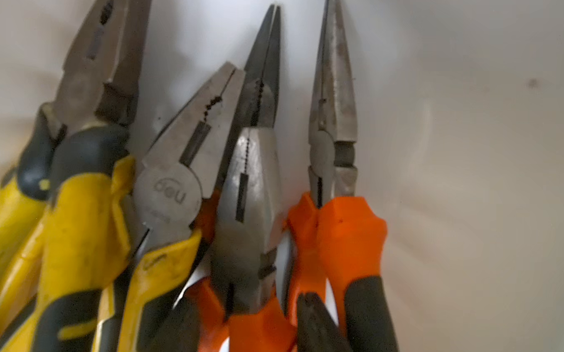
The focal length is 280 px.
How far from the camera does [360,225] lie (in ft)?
0.318

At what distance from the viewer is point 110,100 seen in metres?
0.074

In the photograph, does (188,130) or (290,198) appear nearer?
(188,130)

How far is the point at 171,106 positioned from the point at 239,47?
0.111 ft

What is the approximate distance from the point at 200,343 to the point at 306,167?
7.2 cm

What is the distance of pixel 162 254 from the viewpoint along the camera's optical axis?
85 mm

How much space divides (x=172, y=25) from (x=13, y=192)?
72 mm

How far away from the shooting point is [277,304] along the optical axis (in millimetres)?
99

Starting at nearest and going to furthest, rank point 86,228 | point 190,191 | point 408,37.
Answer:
1. point 86,228
2. point 190,191
3. point 408,37

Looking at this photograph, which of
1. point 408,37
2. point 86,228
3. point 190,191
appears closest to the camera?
point 86,228

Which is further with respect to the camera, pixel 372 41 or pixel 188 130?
pixel 372 41

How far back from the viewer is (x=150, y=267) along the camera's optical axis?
0.277 feet

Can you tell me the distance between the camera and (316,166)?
0.357 feet

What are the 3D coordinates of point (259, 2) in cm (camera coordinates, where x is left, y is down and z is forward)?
(0.9, -6.2, 10.2)

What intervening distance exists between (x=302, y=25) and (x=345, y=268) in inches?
3.30

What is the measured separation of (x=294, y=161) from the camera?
0.119 m

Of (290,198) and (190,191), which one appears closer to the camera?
(190,191)

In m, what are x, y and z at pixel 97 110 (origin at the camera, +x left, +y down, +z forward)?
(0.052, -0.017, 0.071)

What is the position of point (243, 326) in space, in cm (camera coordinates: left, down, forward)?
(1.3, 4.6, 9.5)

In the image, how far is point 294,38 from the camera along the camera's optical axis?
108 millimetres

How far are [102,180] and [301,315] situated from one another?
0.065 m

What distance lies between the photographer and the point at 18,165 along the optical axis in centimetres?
7.1

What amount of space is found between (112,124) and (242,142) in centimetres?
4.0
